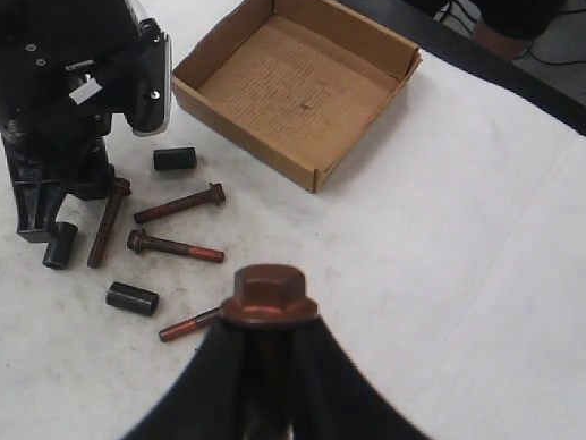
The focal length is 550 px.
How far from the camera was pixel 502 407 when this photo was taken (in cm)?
39.9

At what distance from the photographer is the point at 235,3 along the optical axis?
545 mm

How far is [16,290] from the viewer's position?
422 mm

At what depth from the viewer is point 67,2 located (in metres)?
0.27

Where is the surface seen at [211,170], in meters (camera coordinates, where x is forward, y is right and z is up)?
(0.469, -0.070, 0.042)

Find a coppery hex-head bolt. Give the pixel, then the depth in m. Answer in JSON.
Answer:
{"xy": [270, 290], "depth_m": 0.110}

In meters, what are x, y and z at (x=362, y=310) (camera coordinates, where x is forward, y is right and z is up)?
(0.424, 0.052, -0.068)

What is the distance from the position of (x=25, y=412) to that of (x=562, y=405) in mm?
372

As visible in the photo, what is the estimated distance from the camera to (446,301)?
429mm

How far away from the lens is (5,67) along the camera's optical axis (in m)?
0.28

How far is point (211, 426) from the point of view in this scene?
2.95 inches

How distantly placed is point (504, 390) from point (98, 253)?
315mm

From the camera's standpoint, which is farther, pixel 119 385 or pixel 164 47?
pixel 119 385

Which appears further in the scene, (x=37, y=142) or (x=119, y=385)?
(x=119, y=385)

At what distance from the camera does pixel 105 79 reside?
1.074 ft

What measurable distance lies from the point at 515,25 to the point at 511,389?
660 millimetres

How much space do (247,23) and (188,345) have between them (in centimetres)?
29.7

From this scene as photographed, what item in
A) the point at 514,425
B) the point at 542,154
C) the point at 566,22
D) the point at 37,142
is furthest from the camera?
the point at 566,22
